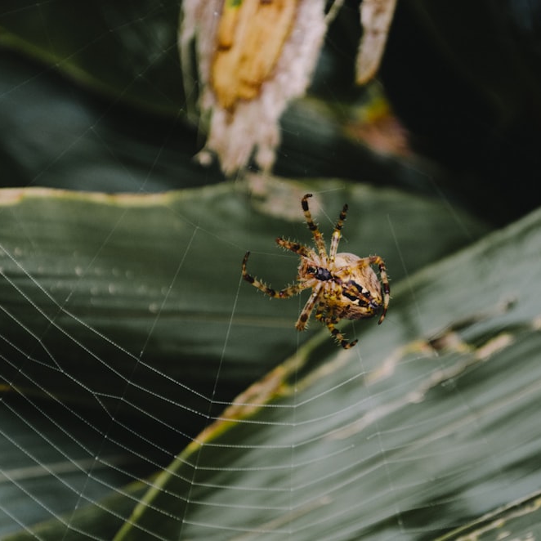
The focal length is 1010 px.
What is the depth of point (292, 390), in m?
0.157
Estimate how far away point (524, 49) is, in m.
0.165
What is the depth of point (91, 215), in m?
0.144
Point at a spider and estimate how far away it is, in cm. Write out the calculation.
Position in the image: (331, 280)
Opposite edges: (275, 239), (383, 318)
Size in pixels = sqrt((383 - 275)^2 + (318 - 239)^2) = 134 px
Physical size ≈ 2.3 cm
Depth = focal length * physical size / size in pixels = 1010 * 2.3 / 134 = 17.3 cm
